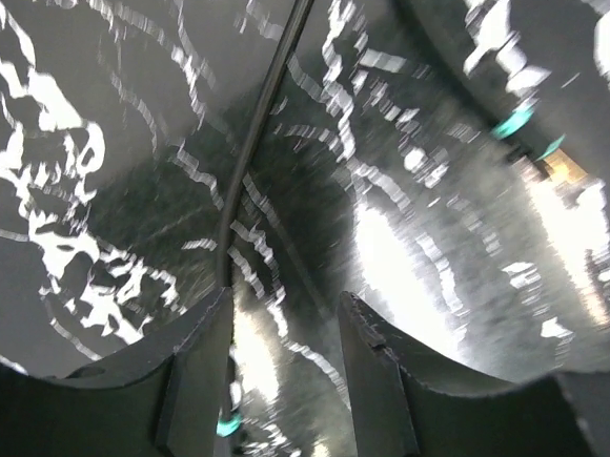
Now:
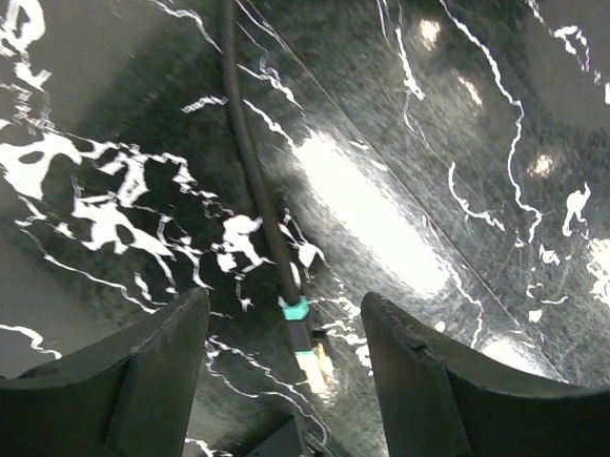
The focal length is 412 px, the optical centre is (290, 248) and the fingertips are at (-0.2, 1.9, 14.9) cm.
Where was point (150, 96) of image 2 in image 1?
[162, 229]
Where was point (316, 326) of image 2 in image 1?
[240, 444]
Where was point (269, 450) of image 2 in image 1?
out of view
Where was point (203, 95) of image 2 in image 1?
[201, 237]
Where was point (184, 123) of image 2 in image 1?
[182, 255]
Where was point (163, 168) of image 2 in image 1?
[155, 284]
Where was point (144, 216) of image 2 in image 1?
[130, 314]
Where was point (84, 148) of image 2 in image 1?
[105, 249]
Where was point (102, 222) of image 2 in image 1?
[99, 308]
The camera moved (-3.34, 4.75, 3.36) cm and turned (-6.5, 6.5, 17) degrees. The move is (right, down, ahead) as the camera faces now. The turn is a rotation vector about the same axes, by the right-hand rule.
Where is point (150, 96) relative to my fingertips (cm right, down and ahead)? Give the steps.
Same point in image 1: (162, 229)
Lens distortion: small
Without the rotation = (162, 229) rotated by (6.5, -6.5, -17) degrees = (101, 228)
Parallax in y = 228 - 96 = 132 px
Pixels from centre = 228 - 248 = -20 px
Depth = (focal length * move down - pixels from centre * move ahead) / parallax = (412 * 4.75 - (-20) * 3.36) / 132 = (1957 - (-67.2)) / 132 = 2024.2 / 132 = 15.3 cm
Right of the camera = (x - centre x) * depth / focal length = (150 - 290) * 15.3 / 412 = -5.2 cm
Down from the camera = (y - centre y) * depth / focal length = (96 - 248) * 15.3 / 412 = -5.6 cm
Offset = (right, down, depth) - fingertips = (-5.2, -5.6, 15.3) - (-0.2, 1.9, 14.9) = (-5.0, -7.5, 0.4) cm
Between the fingers? no
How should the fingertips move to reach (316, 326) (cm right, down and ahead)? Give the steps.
Same point in image 1: (240, 444)
Lens distortion: small
Without the rotation = (240, 444) rotated by (6.5, -6.5, -17) degrees = (247, 404)
Parallax in y = 404 - 326 = 78 px
Pixels from centre = 404 - 248 = 156 px
Depth = (focal length * move down - pixels from centre * move ahead) / parallax = (412 * 4.75 - 156 * 3.36) / 78 = (1957 - 524.16) / 78 = 1432.84 / 78 = 18.4 cm
Right of the camera = (x - centre x) * depth / focal length = (316 - 290) * 18.4 / 412 = 1.2 cm
Down from the camera = (y - centre y) * depth / focal length = (326 - 248) * 18.4 / 412 = 3.5 cm
Offset = (right, down, depth) - fingertips = (1.2, 3.5, 18.4) - (-0.2, 1.9, 14.9) = (1.4, 1.6, 3.5) cm
Between the fingers? no
